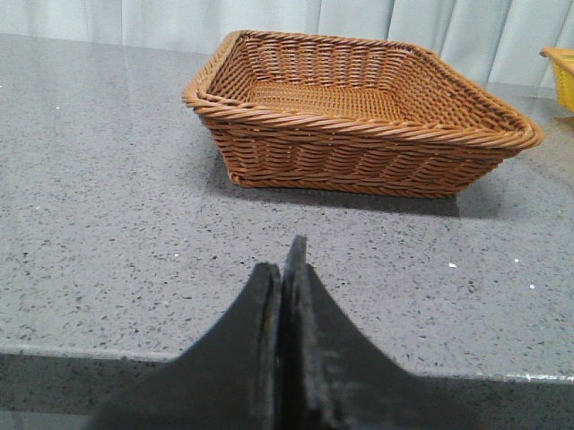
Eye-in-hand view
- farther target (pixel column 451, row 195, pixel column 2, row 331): pixel column 451, row 195
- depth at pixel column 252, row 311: 89 mm
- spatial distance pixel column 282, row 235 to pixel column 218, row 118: 82 mm
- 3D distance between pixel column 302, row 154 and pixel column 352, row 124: 41 mm
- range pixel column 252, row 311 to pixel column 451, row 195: 284 mm
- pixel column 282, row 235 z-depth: 274 mm
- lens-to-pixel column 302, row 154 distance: 294 mm
